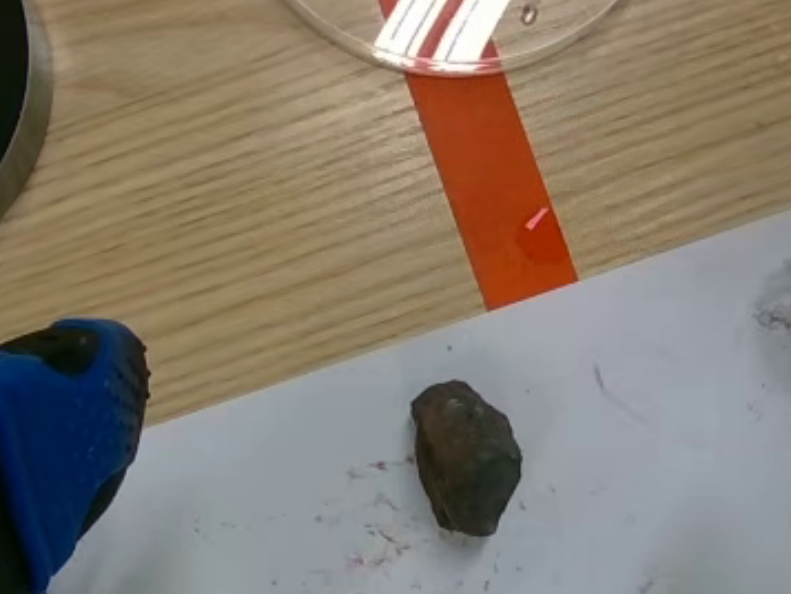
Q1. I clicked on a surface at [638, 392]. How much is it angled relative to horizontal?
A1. ~0°

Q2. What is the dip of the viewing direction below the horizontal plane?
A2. ~82°

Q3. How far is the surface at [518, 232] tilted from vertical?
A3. ~90°

